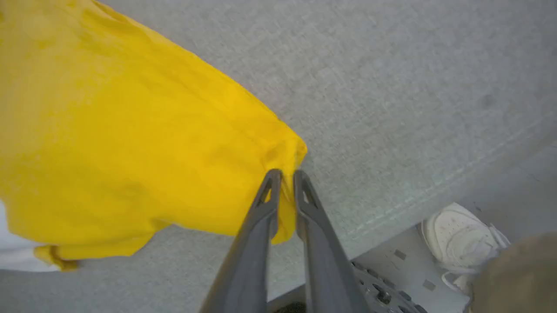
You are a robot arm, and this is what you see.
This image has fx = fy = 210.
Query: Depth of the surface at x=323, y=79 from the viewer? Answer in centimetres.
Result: 12.7 centimetres
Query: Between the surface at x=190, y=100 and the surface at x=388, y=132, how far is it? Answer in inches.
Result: 4.7 inches
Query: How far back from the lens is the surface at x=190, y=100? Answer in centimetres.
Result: 12.8 centimetres
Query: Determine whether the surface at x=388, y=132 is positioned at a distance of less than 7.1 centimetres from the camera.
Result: no
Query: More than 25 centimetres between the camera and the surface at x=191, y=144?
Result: no
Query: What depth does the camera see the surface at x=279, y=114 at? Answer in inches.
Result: 5.2 inches
